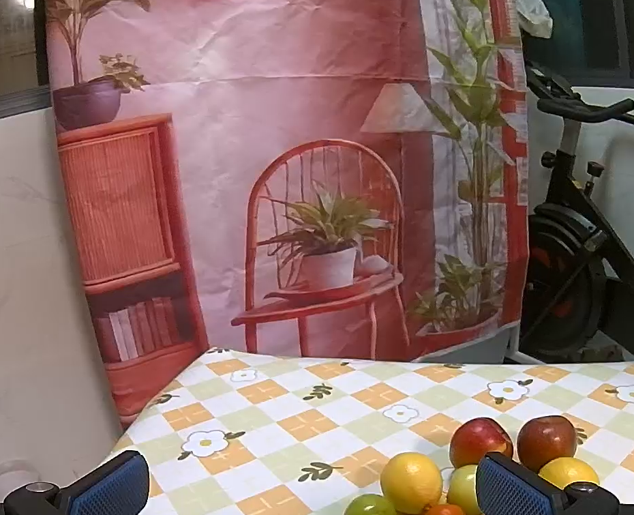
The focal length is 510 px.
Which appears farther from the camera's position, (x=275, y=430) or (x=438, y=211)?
(x=438, y=211)

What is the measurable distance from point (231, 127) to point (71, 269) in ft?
1.66

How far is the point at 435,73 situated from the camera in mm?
1204

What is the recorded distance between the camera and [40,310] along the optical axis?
3.534 feet

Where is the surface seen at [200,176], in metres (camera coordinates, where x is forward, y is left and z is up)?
(0.950, 0.219, 0.158)

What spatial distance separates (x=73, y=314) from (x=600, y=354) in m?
1.58

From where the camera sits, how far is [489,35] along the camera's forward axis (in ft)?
4.19

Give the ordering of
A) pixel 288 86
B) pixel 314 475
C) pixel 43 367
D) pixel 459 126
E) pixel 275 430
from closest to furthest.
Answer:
pixel 314 475 < pixel 275 430 < pixel 288 86 < pixel 43 367 < pixel 459 126

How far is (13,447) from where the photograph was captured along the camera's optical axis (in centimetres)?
107.4

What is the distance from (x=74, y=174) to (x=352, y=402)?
2.004 ft

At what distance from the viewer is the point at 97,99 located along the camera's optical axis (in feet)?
2.70

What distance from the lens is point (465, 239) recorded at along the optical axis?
1.35 m

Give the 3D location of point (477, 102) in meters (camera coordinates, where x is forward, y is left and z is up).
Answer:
(1.293, -0.428, 0.428)

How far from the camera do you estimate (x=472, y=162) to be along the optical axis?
4.323 feet

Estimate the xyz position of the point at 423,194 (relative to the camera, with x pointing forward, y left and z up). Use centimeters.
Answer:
(124.9, -26.1, 16.1)

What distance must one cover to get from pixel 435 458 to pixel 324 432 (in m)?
0.14

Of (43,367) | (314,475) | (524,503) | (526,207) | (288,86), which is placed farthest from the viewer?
(526,207)

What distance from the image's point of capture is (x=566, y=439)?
427 mm

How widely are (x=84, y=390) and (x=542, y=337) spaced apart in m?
1.40

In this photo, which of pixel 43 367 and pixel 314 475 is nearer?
pixel 314 475

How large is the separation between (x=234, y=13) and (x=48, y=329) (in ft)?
2.69

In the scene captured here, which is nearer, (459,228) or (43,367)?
(43,367)

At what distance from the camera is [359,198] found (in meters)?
1.15
